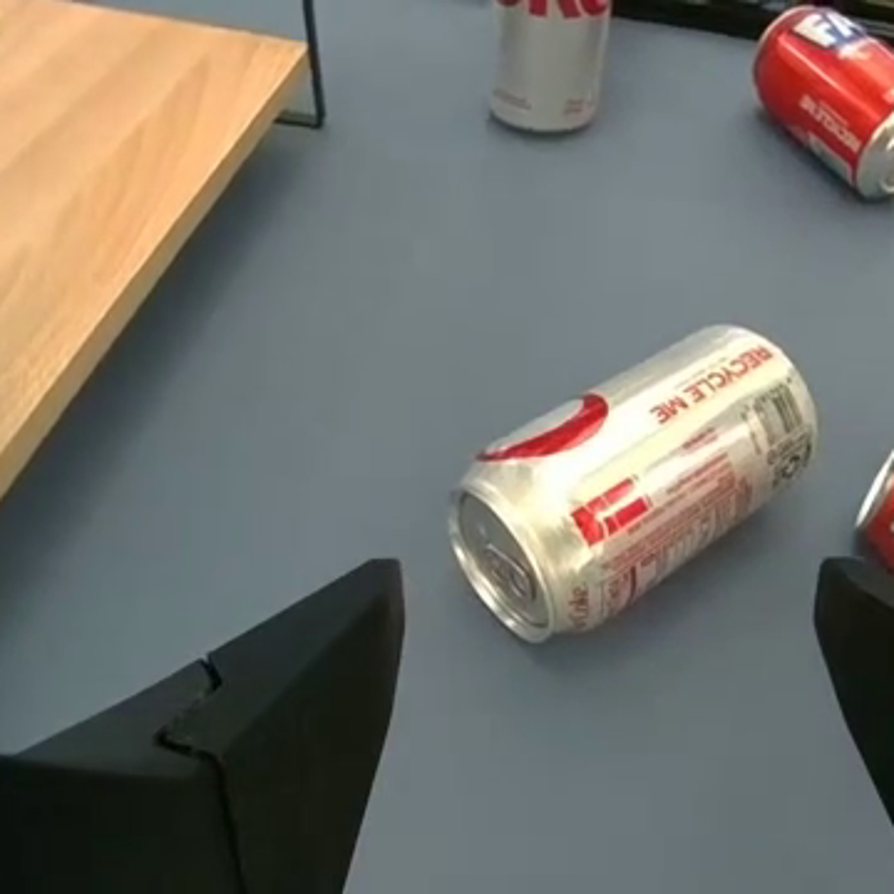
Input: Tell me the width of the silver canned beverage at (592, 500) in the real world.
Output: The silver canned beverage at (592, 500): about 0.060 m.
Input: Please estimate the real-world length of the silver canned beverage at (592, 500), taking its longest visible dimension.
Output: Around 0.126 m long.
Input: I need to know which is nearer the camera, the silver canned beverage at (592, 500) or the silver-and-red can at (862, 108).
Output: The silver canned beverage, it seems.
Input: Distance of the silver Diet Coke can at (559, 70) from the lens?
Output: Close to 0.431 m.
